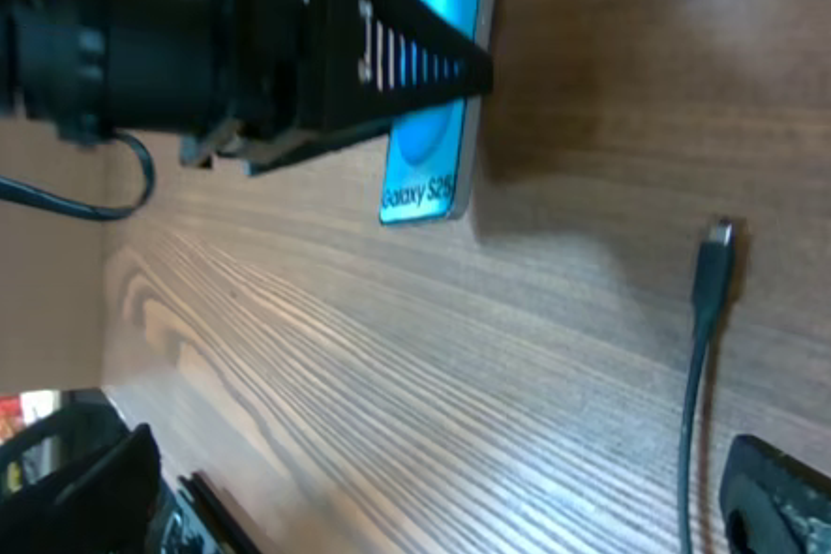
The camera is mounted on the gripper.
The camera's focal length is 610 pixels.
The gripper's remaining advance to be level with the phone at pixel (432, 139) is 0.184 meters.
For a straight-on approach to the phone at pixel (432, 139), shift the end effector 0.005 meters to the left and 0.002 meters up.
